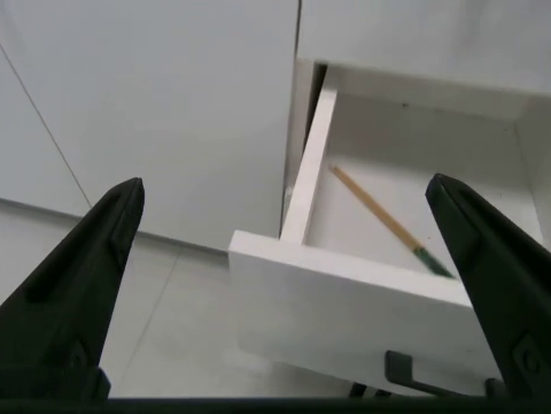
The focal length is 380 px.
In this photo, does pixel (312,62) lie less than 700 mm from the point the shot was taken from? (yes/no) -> yes
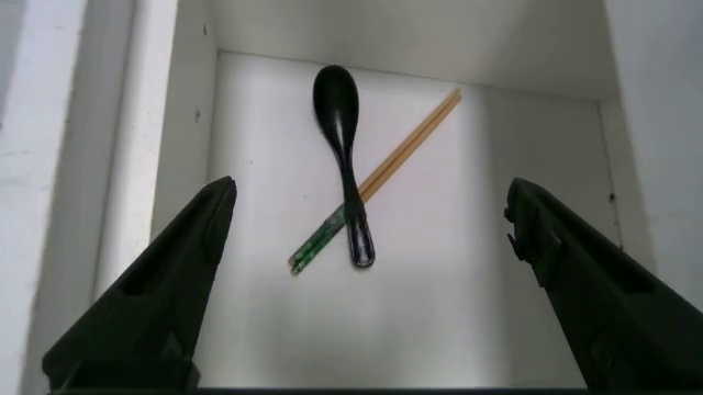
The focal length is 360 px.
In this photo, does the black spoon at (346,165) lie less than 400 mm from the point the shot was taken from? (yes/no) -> yes
